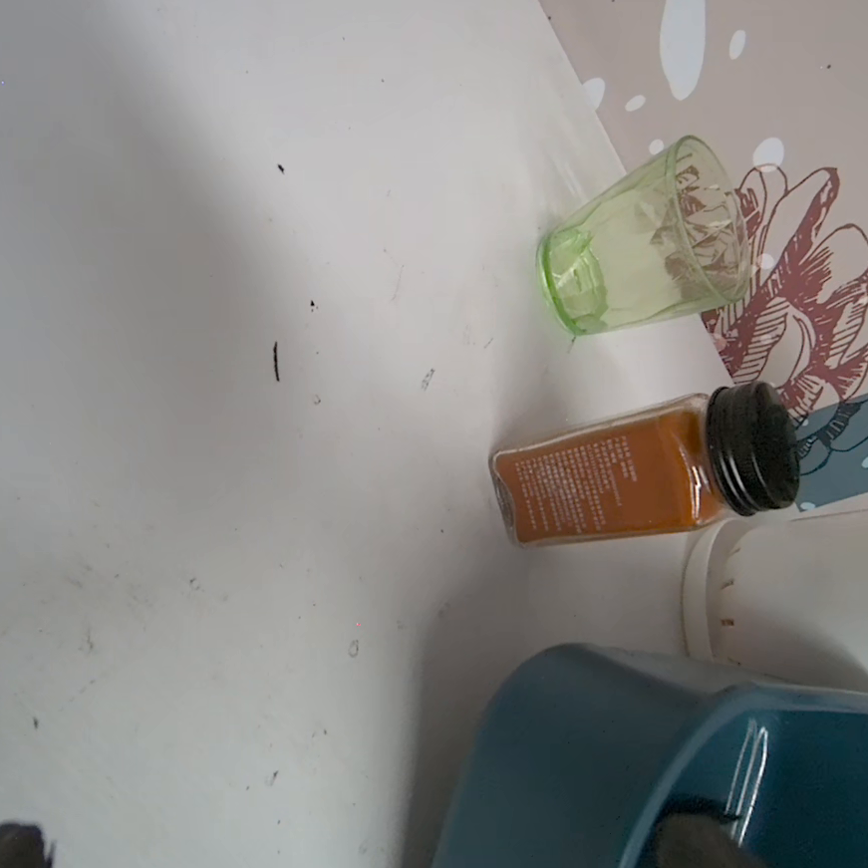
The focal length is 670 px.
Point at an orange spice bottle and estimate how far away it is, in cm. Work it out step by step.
Position in the image: (691, 461)
Edge pixels: (633, 414), (662, 533)
Apparent size = sqrt((662 - 633)**2 + (533 - 414)**2) = 122 px
Physical size ~ 4.2 cm
Depth = focal length * physical size / apparent size = 670 * 4.2 / 122 = 23.1 cm
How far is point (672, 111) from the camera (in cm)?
44.7
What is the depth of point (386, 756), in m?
0.237
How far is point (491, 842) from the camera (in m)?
0.189
